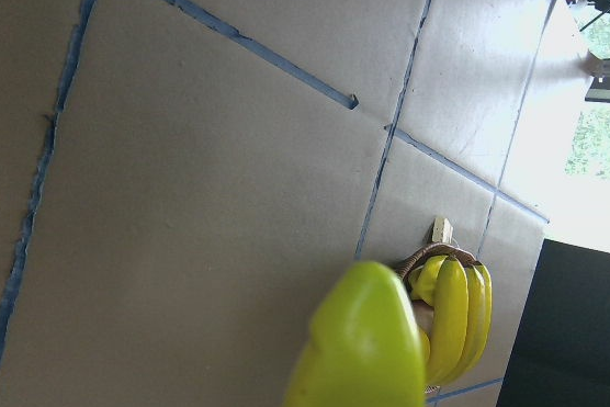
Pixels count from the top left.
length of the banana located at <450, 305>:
6.3 in.
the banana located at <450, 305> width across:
1.6 in.
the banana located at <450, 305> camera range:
25.4 in.
